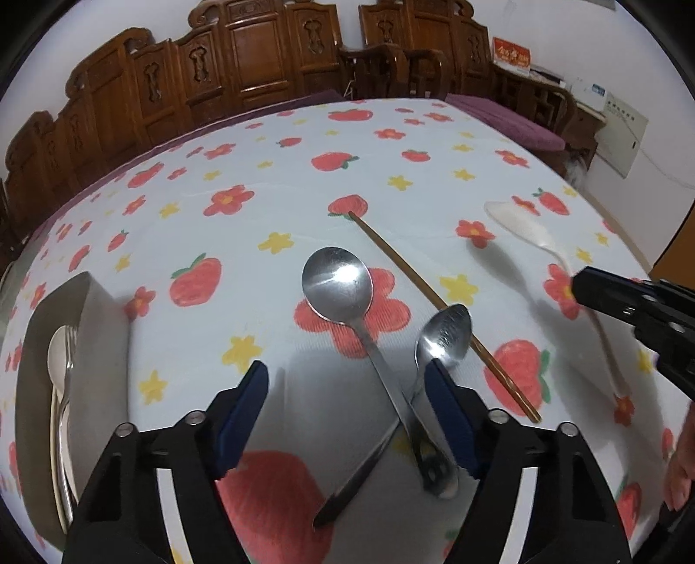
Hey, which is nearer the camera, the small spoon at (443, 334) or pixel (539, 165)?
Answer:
The small spoon at (443, 334)
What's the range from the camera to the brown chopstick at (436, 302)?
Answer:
About 165 mm
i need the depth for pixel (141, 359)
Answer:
About 148 mm
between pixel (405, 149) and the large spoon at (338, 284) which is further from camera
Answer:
Pixel (405, 149)
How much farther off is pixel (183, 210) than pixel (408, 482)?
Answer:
About 142 mm
